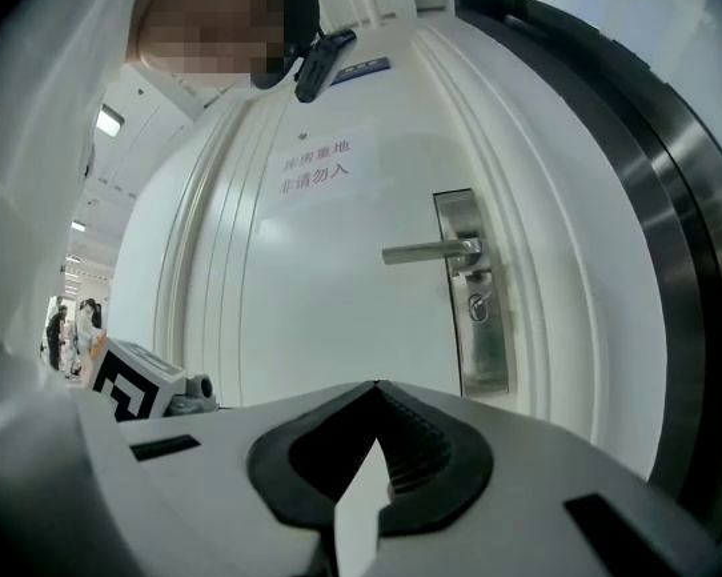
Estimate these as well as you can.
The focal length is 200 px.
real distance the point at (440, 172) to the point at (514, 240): 18.9 cm.
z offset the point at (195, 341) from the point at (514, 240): 23.9 cm.
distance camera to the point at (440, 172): 32.2 cm.
